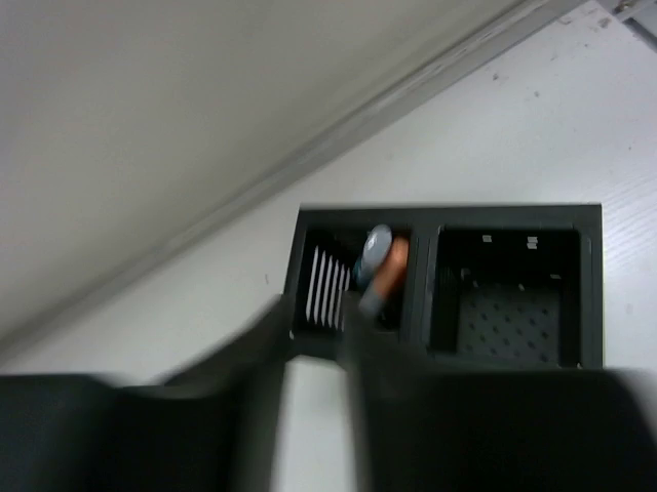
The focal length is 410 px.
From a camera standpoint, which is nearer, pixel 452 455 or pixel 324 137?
pixel 452 455

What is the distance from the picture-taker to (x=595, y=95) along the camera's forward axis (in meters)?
0.36

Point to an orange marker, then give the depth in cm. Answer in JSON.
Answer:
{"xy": [390, 268], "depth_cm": 27.1}

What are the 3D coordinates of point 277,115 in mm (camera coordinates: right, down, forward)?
(-57, -146, 441)

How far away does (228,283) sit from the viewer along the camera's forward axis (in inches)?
18.38

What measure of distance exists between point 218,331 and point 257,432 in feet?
1.26

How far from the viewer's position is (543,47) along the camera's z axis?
392 millimetres

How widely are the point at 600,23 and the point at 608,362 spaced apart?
310 millimetres

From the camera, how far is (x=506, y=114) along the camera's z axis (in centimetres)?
38.8

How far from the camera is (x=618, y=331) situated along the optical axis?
303mm

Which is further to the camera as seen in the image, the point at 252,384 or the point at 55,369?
the point at 55,369

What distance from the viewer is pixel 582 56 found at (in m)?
0.37

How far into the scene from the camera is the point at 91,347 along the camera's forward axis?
529 mm

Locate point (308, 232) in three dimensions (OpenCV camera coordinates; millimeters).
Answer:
(-15, -12, 287)

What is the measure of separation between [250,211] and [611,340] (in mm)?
374

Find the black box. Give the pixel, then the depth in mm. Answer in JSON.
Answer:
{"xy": [493, 213], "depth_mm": 237}

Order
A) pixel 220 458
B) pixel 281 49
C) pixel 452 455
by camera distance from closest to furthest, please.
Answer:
pixel 452 455, pixel 220 458, pixel 281 49

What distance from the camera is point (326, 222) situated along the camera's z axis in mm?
281

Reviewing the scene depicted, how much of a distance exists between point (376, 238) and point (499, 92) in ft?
0.80
